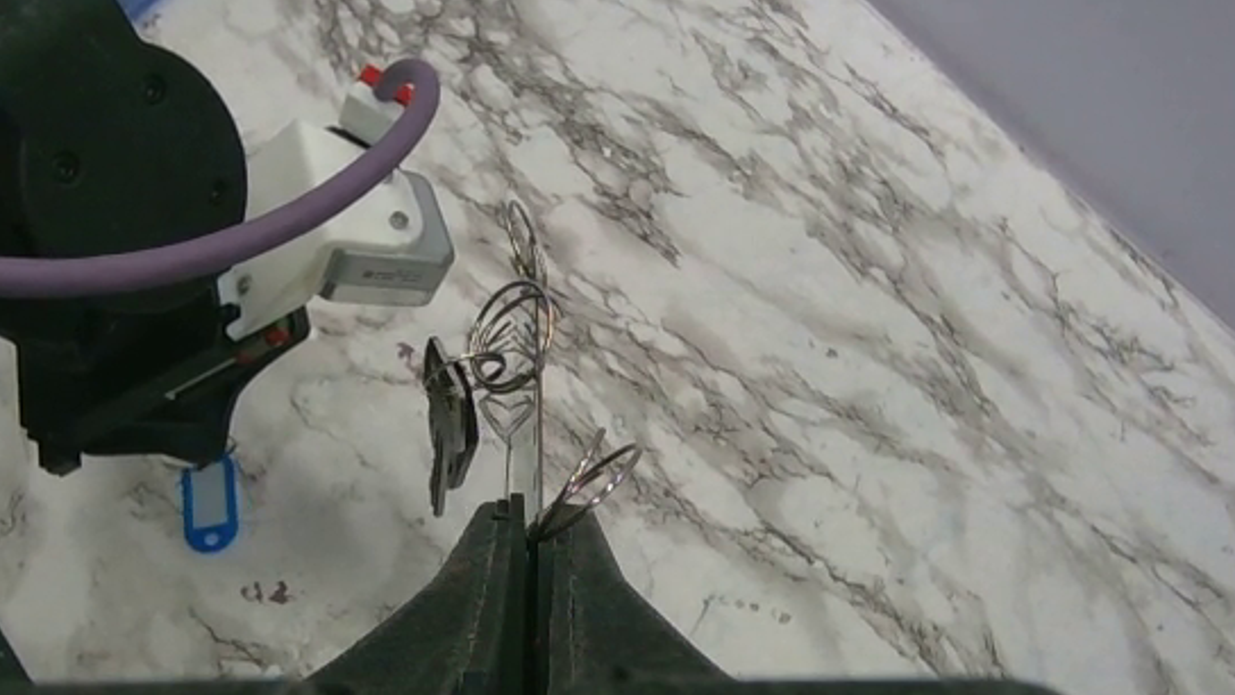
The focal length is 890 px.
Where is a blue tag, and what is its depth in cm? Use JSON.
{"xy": [207, 489], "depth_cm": 39.0}
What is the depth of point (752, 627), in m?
0.425
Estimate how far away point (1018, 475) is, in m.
0.510
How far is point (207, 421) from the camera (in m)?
0.353
